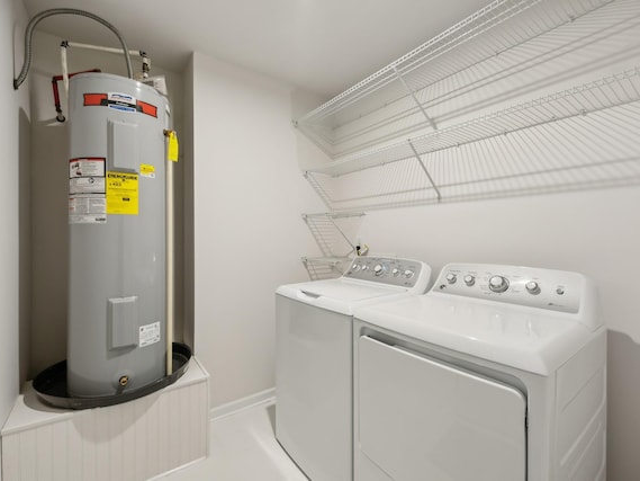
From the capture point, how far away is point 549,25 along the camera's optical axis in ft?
4.37

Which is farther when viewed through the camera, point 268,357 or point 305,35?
point 268,357

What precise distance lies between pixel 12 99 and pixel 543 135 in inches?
96.0

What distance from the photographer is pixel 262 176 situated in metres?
2.19

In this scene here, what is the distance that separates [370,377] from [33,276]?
197 centimetres

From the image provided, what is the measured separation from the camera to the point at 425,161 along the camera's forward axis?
6.06 ft

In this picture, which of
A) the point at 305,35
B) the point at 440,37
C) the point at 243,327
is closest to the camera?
the point at 440,37

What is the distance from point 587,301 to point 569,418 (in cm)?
44

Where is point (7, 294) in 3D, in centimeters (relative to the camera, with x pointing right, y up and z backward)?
(-128, -22, -120)

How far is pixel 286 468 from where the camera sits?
5.01 ft

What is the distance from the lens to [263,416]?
1999 millimetres

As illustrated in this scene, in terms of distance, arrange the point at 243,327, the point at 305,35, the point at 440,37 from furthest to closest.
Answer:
the point at 243,327, the point at 305,35, the point at 440,37

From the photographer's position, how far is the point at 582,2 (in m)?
1.20

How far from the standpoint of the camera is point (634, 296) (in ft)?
3.55

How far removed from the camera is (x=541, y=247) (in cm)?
132

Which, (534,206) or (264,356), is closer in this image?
(534,206)

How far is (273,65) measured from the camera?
2073 mm

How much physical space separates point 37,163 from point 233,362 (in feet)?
5.57

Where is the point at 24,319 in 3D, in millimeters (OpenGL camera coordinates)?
(-1547, -412, -1532)

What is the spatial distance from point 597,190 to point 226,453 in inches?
88.7

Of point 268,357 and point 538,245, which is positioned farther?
point 268,357

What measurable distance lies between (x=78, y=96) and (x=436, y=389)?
1869 mm

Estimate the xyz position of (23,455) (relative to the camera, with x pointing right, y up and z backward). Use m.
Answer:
(-1.19, -0.86, -1.17)
